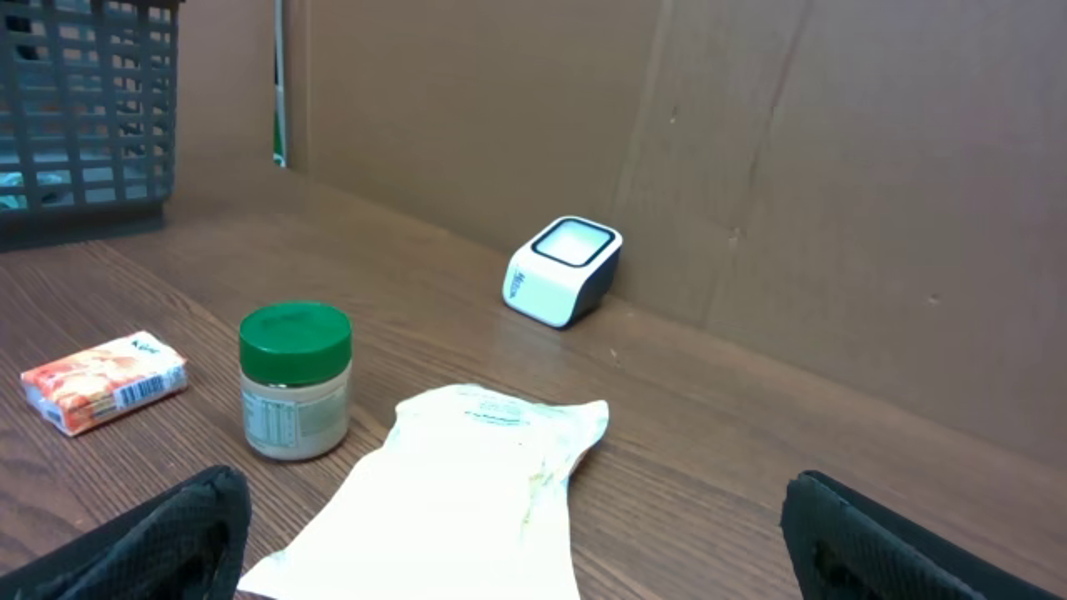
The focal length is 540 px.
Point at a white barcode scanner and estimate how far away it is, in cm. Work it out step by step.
Pixel: (561, 267)
Edges: (519, 249), (607, 289)
Apparent size = √((607 − 519)² + (289 − 249)²) = 97 px
Real size ≈ 10.9 cm
Distance = focal length × real size / apparent size = 540 × 10.9 / 97 = 60.7 cm
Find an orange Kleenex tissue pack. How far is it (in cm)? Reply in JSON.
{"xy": [124, 374], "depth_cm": 35.9}
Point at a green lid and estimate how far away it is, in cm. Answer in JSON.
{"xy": [294, 332], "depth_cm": 32.8}
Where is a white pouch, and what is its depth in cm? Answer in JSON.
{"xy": [442, 524], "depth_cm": 29.0}
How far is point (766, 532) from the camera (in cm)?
35.6
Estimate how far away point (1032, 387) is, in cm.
47.9
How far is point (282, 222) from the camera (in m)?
0.736
